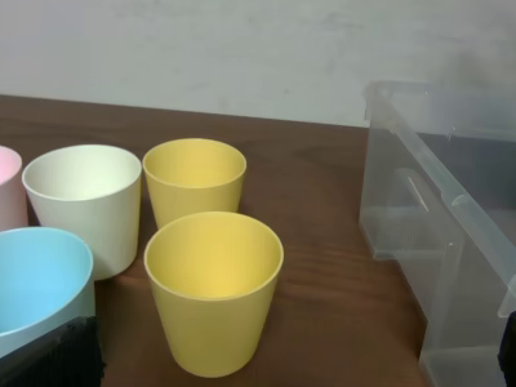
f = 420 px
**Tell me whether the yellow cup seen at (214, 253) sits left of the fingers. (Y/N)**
Y.

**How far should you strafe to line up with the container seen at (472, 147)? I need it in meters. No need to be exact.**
Right 0.18 meters.

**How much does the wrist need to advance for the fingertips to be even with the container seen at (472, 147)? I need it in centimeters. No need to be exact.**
~31 centimeters.

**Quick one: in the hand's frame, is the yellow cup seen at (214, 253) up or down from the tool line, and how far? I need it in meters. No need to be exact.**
Down 0.09 meters.

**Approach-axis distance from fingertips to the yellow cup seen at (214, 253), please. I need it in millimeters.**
~155 millimeters.

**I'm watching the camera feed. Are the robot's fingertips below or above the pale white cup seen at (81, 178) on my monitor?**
Below.

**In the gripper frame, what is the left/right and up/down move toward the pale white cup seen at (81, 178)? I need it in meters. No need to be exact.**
Left 0.16 meters, down 0.06 meters.

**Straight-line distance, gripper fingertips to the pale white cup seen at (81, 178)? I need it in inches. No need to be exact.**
~11 inches.

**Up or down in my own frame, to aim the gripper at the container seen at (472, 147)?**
Down.

